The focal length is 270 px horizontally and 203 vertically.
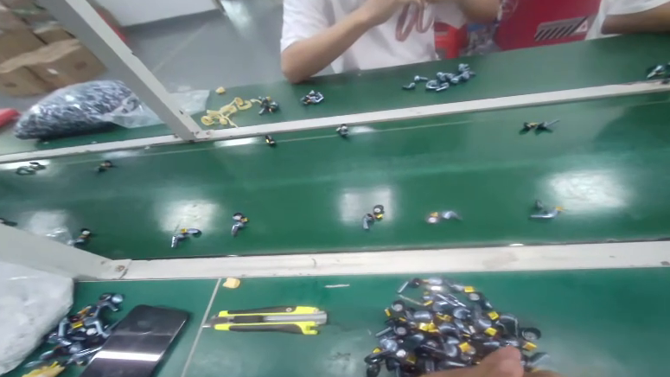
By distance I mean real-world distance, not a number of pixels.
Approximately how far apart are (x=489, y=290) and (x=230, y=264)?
1.128ft

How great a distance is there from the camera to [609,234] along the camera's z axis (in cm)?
144.9

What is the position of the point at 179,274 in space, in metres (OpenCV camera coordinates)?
(-0.231, 0.167, 0.390)

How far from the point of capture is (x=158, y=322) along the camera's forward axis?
12.58 inches

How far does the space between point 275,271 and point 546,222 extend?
1.86 meters

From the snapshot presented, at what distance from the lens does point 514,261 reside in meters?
0.29

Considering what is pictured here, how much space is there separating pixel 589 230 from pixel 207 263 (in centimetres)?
202.3

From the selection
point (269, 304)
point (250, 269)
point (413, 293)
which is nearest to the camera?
point (413, 293)

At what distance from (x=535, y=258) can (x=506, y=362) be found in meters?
0.23

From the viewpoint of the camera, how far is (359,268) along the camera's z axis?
0.33 metres

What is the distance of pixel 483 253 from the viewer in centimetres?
31.0

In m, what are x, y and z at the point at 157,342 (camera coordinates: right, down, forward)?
(-0.220, 0.246, 0.298)

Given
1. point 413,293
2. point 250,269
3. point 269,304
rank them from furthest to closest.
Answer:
1. point 250,269
2. point 269,304
3. point 413,293

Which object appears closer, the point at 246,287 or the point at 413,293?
the point at 413,293

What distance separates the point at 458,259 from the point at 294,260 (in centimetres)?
22.0

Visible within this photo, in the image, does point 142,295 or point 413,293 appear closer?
point 413,293

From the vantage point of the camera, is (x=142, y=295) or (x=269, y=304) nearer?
(x=269, y=304)

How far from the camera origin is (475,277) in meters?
0.28

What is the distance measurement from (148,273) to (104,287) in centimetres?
7.1

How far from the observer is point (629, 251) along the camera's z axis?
0.918ft

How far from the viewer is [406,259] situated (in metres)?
0.32

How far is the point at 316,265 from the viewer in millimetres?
346

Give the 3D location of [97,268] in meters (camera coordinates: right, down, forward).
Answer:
(-0.366, 0.163, 0.418)
